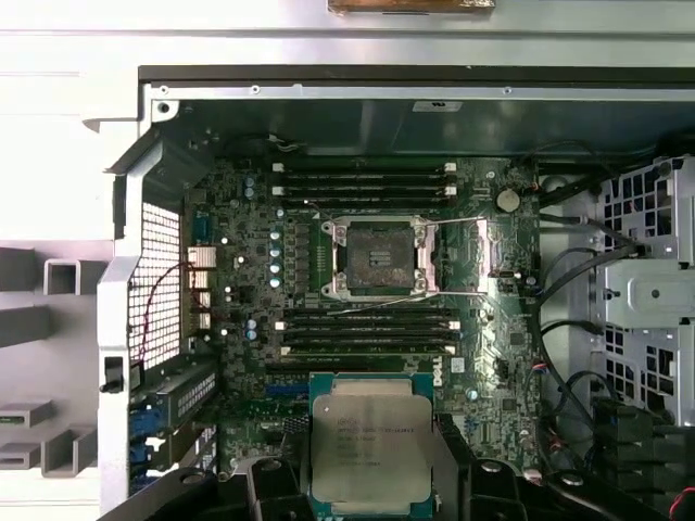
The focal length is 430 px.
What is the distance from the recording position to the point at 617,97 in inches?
9.27

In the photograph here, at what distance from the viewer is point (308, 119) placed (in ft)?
0.921

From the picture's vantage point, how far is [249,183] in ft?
1.229

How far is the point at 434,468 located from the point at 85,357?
0.367 metres

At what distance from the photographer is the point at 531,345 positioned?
0.382m

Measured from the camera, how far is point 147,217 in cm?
28.5

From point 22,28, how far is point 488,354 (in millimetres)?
528

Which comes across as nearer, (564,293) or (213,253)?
(213,253)

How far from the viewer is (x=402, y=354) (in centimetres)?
37.9

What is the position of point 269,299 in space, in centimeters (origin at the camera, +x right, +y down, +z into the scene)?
(-6.6, 3.0, 37.8)

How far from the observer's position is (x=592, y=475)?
4.16 inches

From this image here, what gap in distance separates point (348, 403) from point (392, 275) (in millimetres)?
233

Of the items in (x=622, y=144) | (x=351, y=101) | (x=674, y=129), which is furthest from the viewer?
(x=622, y=144)

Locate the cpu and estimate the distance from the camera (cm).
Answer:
(373,434), 15.2 cm

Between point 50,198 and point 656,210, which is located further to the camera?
point 50,198

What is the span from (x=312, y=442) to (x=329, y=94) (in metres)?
0.175

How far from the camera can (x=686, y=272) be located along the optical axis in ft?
0.991

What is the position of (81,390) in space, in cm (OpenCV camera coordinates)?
(-24.1, 11.5, 39.1)
